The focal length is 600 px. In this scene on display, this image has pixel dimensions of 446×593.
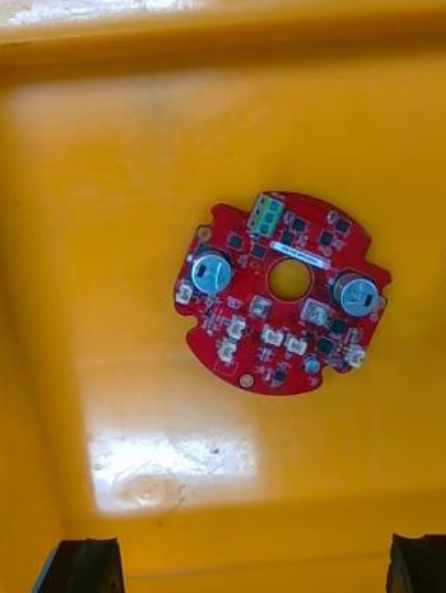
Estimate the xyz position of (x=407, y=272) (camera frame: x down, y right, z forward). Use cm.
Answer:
(-1.1, 8.4, 26.7)

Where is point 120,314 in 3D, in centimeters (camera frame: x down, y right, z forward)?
(0.8, -4.7, 27.9)

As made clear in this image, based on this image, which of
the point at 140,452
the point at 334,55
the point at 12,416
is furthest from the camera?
the point at 140,452

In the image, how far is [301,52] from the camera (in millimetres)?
234

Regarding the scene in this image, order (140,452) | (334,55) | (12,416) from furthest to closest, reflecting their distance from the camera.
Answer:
1. (140,452)
2. (12,416)
3. (334,55)

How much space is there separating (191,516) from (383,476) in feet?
0.338

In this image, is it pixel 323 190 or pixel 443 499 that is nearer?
pixel 323 190

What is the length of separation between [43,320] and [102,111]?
10.0cm

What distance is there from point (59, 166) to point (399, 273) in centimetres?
15.6

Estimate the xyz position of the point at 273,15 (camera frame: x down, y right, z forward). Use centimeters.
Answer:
(-8.3, 1.5, 17.3)

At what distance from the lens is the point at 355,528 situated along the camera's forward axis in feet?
1.057

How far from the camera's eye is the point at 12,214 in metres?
0.263

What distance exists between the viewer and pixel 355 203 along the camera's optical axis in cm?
25.6

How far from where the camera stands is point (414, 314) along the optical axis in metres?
0.274

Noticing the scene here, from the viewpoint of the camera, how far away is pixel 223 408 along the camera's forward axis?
0.296m

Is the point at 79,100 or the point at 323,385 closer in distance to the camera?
the point at 79,100

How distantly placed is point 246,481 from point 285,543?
0.047 metres

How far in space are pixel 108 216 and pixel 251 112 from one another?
7.6 cm

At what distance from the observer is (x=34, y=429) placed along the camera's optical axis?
0.298 metres

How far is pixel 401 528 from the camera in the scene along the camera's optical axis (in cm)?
32.2

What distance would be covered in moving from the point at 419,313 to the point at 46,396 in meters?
0.183

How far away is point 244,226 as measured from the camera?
25.6 cm
